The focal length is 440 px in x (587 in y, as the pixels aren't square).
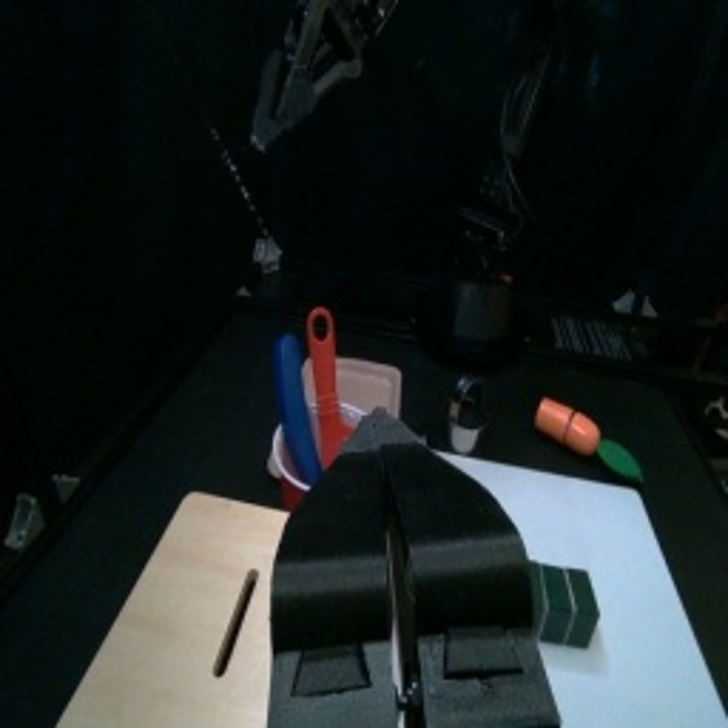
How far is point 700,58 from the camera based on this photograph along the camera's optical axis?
0.583m

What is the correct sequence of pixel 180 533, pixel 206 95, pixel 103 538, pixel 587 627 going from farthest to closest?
pixel 206 95 → pixel 103 538 → pixel 587 627 → pixel 180 533

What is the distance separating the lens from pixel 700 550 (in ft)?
1.294

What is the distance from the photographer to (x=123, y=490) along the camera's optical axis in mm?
423

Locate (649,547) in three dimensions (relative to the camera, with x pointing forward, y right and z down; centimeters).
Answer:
(39.2, 25.7, 11.9)

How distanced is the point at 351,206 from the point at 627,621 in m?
0.628

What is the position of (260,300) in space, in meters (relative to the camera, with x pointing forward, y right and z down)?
(0.692, -0.165, -0.085)

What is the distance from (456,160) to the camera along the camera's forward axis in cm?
72.4

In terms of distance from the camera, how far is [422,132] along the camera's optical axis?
72.3cm

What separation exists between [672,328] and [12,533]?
821 millimetres

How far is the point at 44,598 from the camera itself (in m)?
0.344

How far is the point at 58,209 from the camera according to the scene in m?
0.421

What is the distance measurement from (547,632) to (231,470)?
0.306m

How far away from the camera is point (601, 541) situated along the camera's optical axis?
0.393 meters

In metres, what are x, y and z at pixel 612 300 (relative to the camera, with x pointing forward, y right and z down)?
(0.704, 0.402, -0.087)

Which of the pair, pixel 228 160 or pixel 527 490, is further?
pixel 228 160

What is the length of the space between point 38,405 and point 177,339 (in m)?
0.200

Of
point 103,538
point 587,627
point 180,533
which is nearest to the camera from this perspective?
point 180,533

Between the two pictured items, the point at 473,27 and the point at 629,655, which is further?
the point at 473,27

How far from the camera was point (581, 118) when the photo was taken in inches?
25.43

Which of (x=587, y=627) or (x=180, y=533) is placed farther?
(x=587, y=627)

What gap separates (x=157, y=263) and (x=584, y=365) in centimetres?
57.0
